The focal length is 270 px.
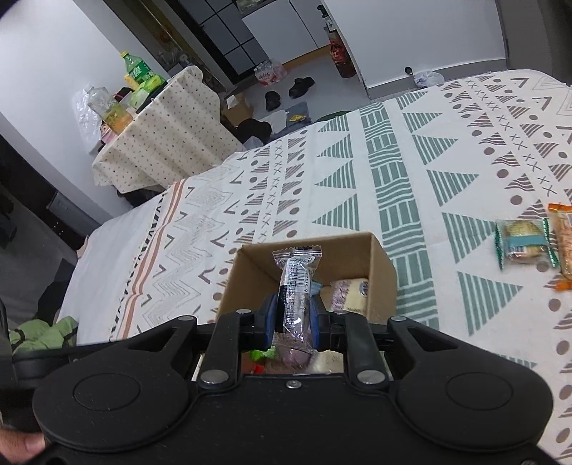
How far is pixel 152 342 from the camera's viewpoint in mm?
74

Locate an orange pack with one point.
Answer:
[565,243]

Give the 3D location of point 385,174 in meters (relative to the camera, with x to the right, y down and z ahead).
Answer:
(0.142, -0.093, 0.385)

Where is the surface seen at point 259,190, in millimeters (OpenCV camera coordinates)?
(-69, -93, 546)

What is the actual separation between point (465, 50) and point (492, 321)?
1510 millimetres

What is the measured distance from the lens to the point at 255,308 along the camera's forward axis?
0.300 meters

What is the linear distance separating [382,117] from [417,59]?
1.072 metres

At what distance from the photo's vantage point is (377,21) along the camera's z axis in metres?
0.957

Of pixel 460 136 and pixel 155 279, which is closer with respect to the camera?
pixel 460 136

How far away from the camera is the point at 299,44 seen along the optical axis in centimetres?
206.6

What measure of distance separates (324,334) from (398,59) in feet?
4.977

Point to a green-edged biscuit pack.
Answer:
[524,243]

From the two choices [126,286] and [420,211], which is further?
[126,286]

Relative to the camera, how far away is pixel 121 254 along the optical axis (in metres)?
0.745

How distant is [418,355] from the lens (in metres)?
0.062

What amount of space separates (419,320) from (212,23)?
3.369 metres

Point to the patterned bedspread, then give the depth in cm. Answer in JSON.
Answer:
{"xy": [411, 172], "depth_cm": 35.7}

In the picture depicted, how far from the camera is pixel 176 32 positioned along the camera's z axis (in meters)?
2.245

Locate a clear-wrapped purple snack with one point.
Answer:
[297, 286]

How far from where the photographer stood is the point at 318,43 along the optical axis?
2033 millimetres

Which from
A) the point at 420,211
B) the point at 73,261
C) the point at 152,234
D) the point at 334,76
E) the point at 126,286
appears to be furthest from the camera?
the point at 73,261
